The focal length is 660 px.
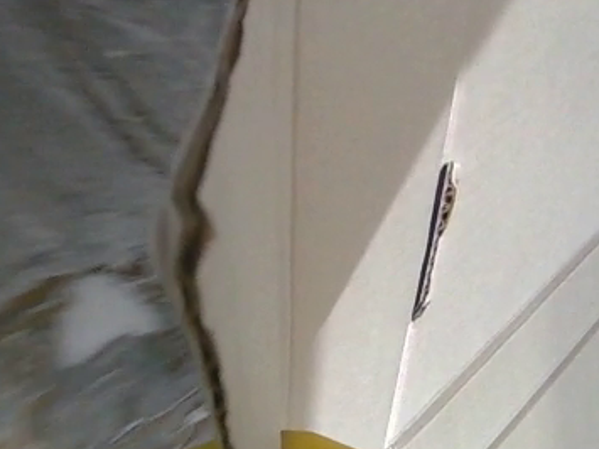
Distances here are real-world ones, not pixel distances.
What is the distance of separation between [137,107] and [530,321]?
16.1 cm

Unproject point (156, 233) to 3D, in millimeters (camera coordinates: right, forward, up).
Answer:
(-31, 141, -2)

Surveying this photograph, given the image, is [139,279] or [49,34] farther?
[139,279]

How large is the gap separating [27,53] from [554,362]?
0.212m

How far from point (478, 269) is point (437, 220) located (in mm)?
30

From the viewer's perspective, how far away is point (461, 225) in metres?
0.192

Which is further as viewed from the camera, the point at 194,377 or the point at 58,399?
the point at 194,377

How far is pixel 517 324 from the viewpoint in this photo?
8.97 inches

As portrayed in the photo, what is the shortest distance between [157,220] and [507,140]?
0.110 meters

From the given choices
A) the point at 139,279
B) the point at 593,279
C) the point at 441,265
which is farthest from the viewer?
the point at 593,279

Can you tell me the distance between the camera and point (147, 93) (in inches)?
5.27

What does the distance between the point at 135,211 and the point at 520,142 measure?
122 millimetres

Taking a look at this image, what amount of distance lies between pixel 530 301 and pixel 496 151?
0.206ft

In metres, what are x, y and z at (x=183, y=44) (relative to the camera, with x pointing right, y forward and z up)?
(-0.024, 0.137, 0.038)

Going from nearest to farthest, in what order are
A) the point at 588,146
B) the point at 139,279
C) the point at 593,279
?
the point at 139,279, the point at 588,146, the point at 593,279

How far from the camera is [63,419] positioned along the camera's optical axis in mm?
134

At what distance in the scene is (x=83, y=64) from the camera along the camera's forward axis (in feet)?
0.408

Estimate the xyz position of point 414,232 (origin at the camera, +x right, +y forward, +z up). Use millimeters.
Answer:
(30, 177, -2)

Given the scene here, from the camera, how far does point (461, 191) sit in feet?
0.615

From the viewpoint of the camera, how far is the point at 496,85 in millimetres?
186

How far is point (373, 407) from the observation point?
0.606ft

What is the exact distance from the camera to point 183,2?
135 mm

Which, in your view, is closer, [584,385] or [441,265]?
[441,265]
